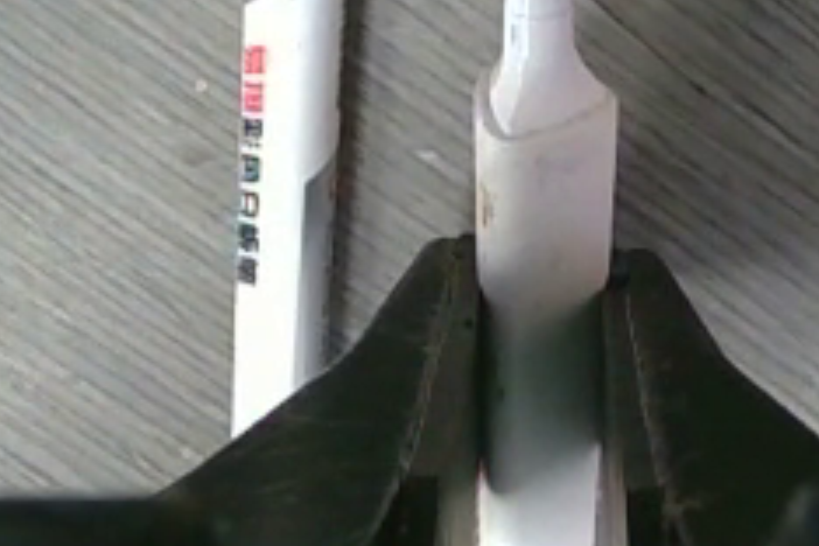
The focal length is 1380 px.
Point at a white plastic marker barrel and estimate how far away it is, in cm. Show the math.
Position in the image: (547, 120)
Opposite edges: (488, 308), (600, 308)
Span in pixels = 600 − 488 = 112 px
True span ≈ 1.0 cm
Distance from the camera = focal length × true span ÷ span in pixels = 1380 × 1.0 ÷ 112 = 12.3 cm
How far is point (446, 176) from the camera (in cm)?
15.3
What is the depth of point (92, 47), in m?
0.152
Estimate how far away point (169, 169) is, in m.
0.158
